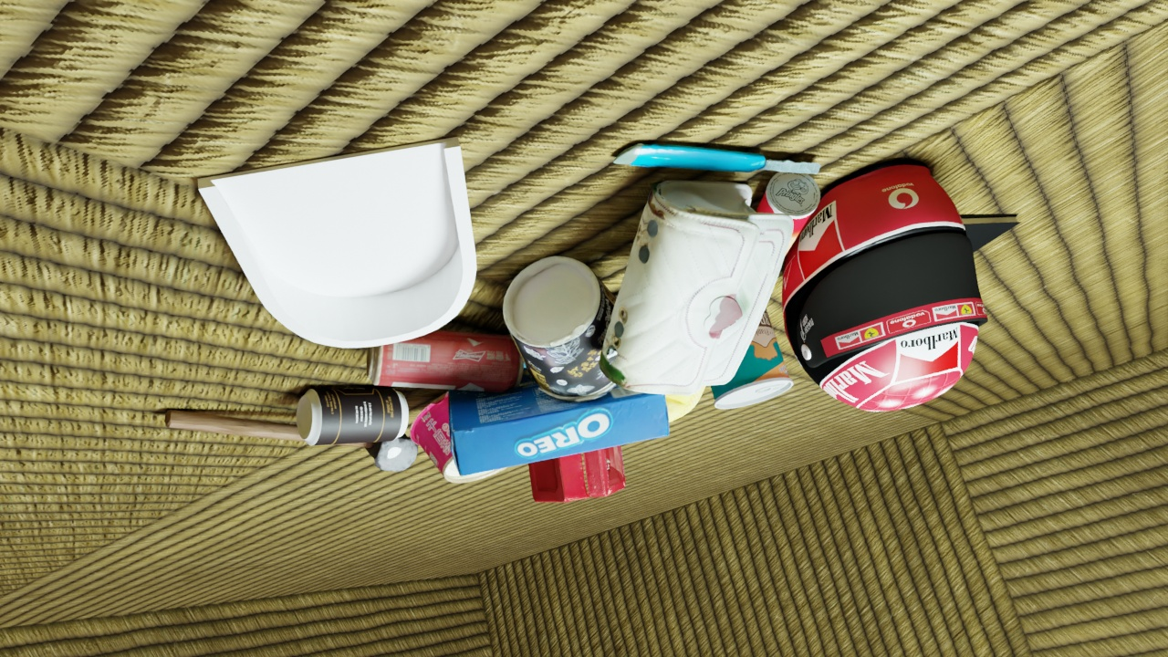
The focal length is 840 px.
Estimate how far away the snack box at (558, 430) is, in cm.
98.7
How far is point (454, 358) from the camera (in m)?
0.912
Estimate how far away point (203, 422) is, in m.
1.084
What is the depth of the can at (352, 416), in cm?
108.8
